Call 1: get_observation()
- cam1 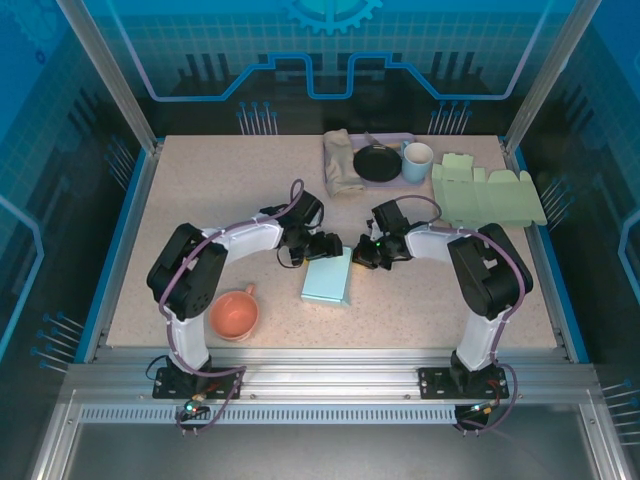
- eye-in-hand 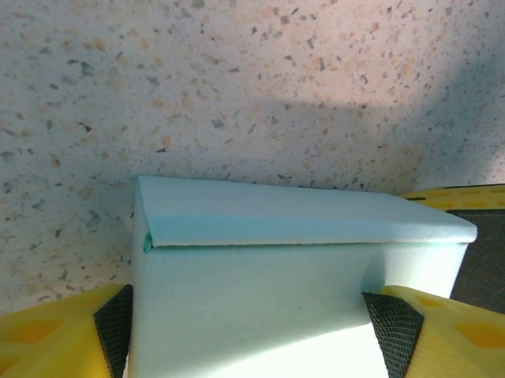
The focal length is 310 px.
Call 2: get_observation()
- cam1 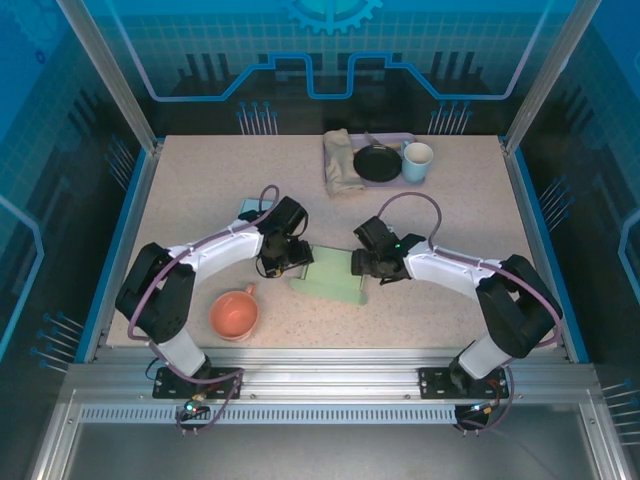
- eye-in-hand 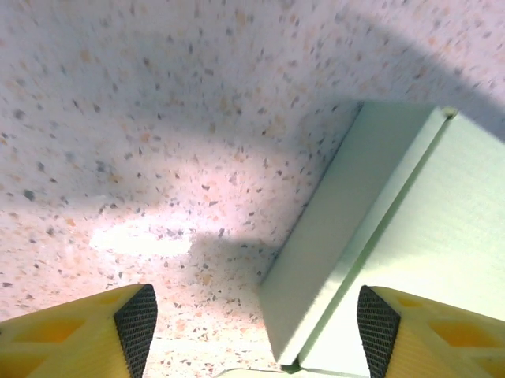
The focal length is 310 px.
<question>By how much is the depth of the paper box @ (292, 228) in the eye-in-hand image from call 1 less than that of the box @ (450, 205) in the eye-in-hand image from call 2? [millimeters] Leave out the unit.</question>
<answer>28</answer>
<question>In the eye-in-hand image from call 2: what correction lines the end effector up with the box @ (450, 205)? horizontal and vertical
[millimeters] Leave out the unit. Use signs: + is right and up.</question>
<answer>[66, 21]</answer>
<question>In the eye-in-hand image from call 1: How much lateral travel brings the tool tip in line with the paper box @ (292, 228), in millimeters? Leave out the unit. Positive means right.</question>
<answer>9</answer>
